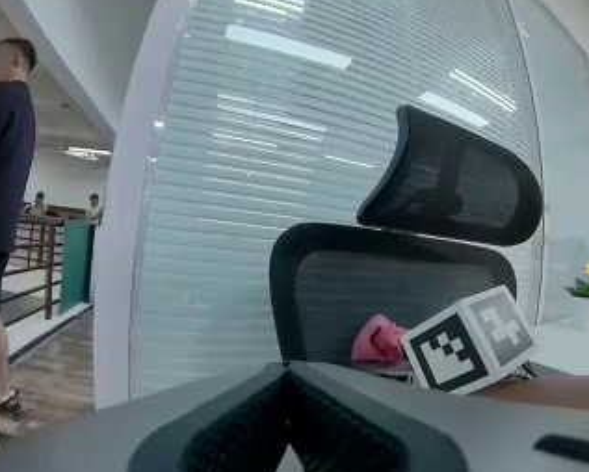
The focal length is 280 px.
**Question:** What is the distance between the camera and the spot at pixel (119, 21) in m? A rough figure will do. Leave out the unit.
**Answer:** 2.0

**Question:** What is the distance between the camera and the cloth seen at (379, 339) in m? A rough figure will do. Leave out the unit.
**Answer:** 0.3

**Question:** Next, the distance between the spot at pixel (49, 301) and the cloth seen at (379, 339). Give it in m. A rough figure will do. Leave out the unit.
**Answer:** 3.0

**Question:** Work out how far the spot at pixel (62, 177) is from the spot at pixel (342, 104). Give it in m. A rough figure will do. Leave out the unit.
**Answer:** 4.8

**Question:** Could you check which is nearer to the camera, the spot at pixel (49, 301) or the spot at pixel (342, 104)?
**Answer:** spot at pixel (342, 104)

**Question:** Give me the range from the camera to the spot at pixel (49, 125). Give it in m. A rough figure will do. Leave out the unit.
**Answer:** 3.2

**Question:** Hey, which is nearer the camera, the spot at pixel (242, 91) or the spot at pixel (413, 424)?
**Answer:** spot at pixel (413, 424)

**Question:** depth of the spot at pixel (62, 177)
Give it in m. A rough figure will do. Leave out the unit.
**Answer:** 3.5

